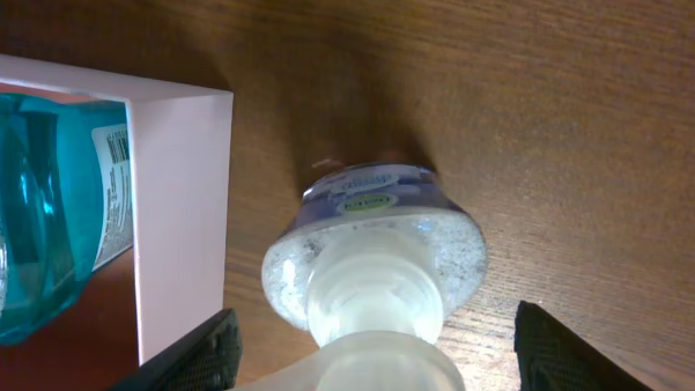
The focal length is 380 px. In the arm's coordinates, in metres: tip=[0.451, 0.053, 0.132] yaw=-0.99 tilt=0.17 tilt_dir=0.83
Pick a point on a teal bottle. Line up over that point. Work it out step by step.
Teal bottle: at (64, 209)
Going straight down, the gripper lands at: (365, 291)
Gap right in the picture: about -0.099 m
Gap up in the picture: about 0.021 m
Picture right, in the arm's axes = (cos(yaw), sin(yaw)) = (cos(-0.99), sin(-0.99)) = (0.549, -0.836)
Picture up, in the arm's axes = (-sin(yaw), cos(yaw)) = (0.836, 0.549)
Move = gap right * picture right + gap up * picture up = -0.099 * (0.549, -0.836) + 0.021 * (0.836, 0.549) = (-0.037, 0.094) m
Target = tip + move = (0.451, 0.053) + (-0.037, 0.094) = (0.414, 0.147) m
Distance to move = sqrt((-0.037)^2 + 0.094^2) = 0.101 m
Lined up to begin with (within 0.02 m)? 0.101 >= 0.02, so no
